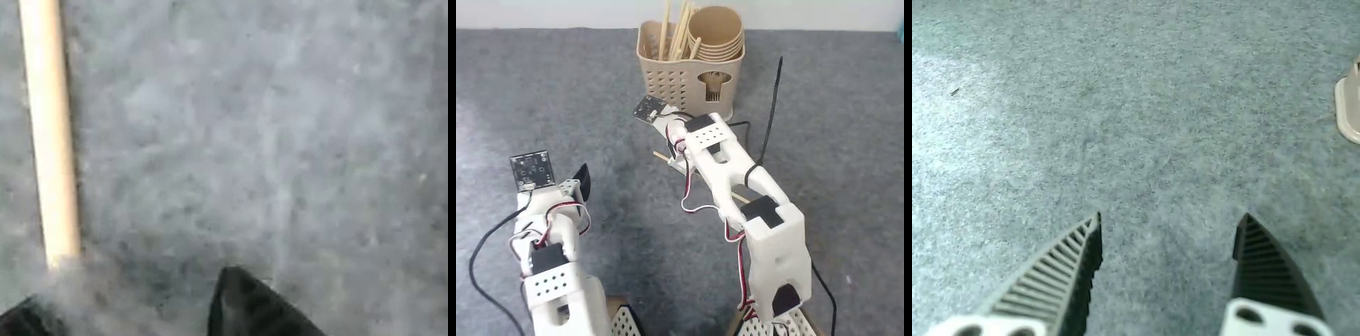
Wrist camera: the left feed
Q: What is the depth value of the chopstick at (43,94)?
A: ~4.4 inches
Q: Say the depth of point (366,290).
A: ~5.3 inches
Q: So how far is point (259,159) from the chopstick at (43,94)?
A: ~1.4 inches
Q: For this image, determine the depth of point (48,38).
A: ~4.3 inches
